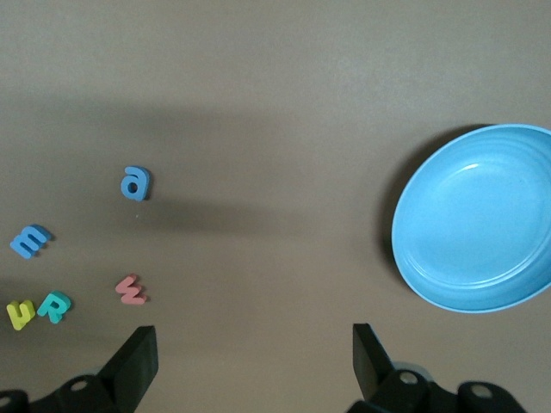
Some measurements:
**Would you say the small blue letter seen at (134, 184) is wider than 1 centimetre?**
yes

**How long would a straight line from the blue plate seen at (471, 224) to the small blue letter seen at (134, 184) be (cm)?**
35.0 centimetres

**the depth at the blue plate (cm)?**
34.7 centimetres

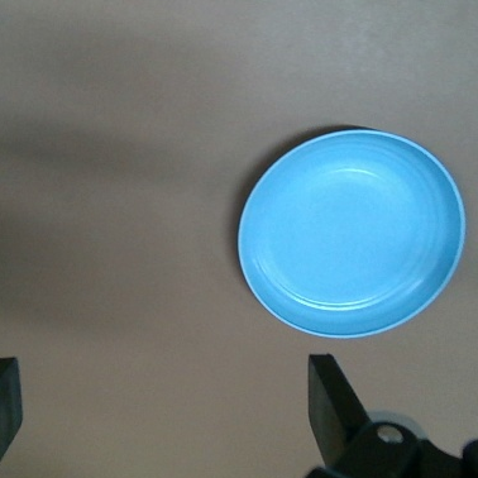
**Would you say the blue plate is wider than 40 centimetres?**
no

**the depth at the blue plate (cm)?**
44.6 centimetres

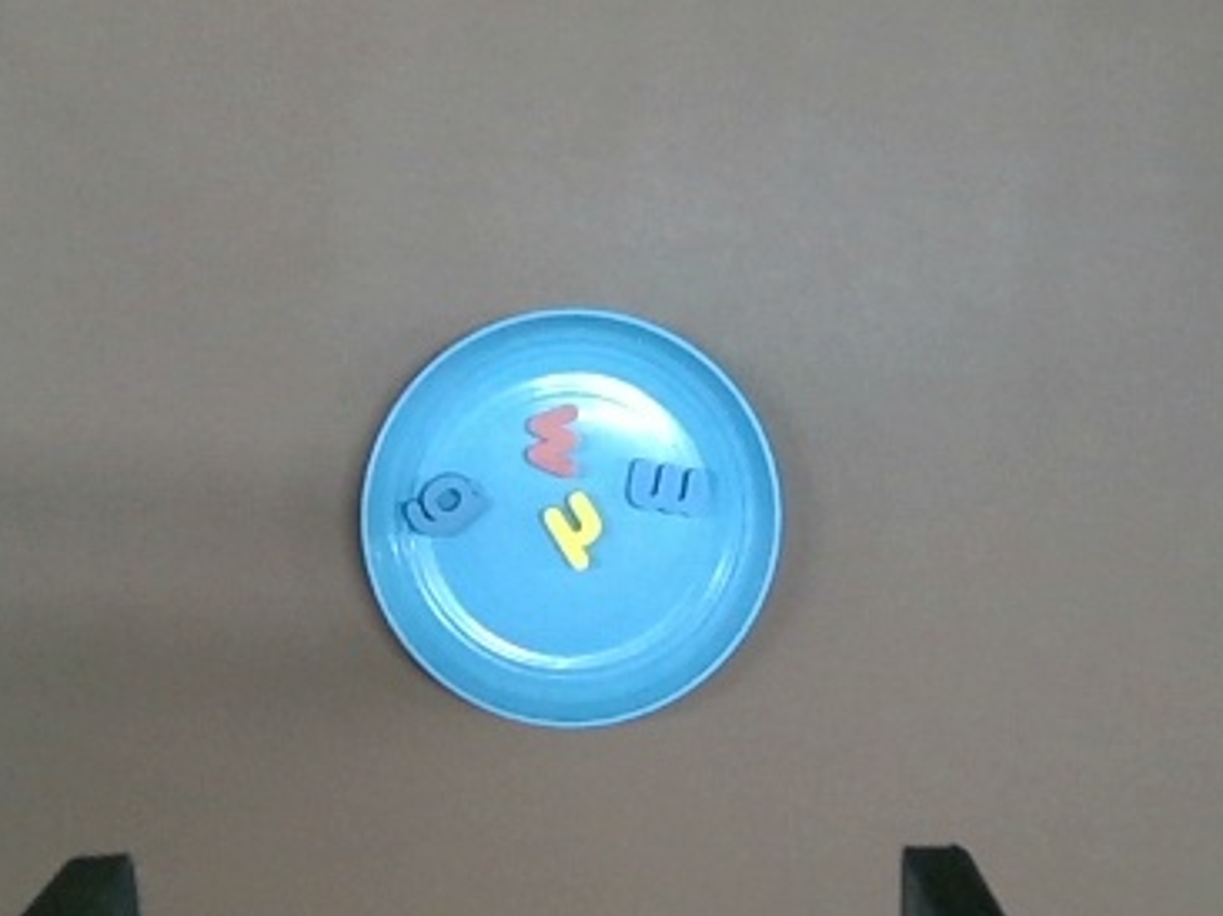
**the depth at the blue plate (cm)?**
62.9 centimetres

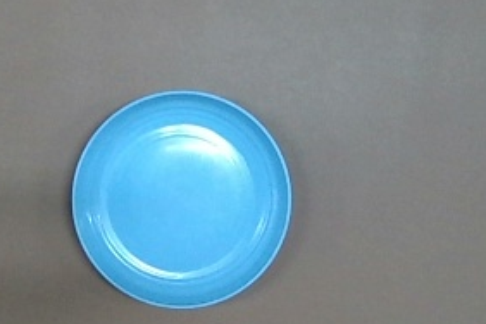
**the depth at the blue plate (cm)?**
62.0 centimetres

